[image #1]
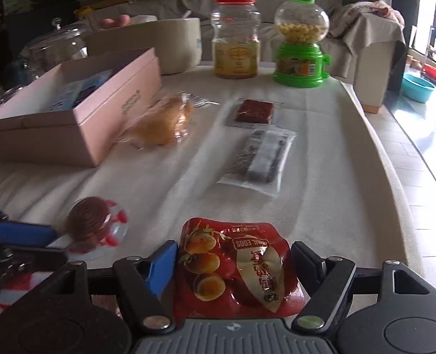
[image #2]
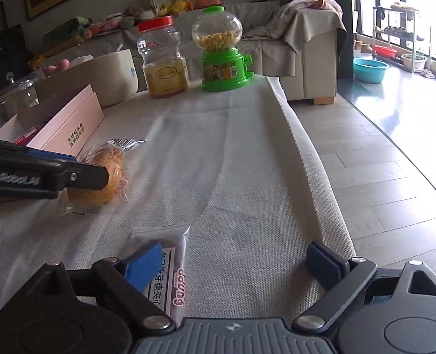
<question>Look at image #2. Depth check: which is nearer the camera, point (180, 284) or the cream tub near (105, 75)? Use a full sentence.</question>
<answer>Point (180, 284) and the cream tub near (105, 75) differ in depth, and the closer of them is point (180, 284).</answer>
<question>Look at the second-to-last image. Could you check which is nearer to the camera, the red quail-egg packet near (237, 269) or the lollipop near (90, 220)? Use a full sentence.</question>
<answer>Checking the red quail-egg packet near (237, 269) against the lollipop near (90, 220), the one with less depth is the red quail-egg packet.</answer>
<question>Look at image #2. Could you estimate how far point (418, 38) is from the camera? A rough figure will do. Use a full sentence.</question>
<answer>The image puts point (418, 38) at a depth of 2013 millimeters.</answer>
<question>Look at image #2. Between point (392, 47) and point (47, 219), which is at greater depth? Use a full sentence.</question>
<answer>Comparing point (47, 219) and point (392, 47), the more distant object is point (392, 47).</answer>
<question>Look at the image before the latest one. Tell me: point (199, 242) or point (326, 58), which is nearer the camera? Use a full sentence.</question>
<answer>Of point (199, 242) and point (326, 58), the one in front from the camera's view is point (199, 242).</answer>
